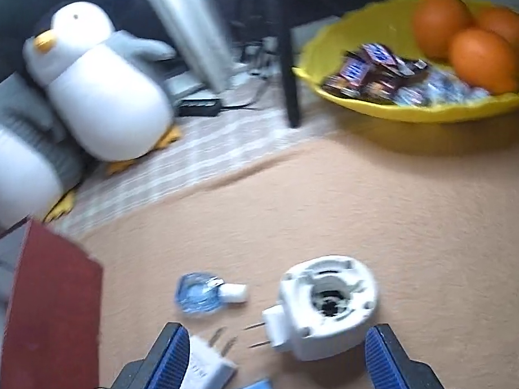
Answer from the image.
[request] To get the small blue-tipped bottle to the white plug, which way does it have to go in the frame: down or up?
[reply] Down
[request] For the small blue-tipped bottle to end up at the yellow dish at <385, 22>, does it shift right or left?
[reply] Right
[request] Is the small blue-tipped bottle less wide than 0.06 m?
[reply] Yep
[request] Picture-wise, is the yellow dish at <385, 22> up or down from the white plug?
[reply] Up
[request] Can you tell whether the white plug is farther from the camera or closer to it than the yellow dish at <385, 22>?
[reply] Closer
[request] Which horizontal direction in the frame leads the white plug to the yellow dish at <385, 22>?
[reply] Right
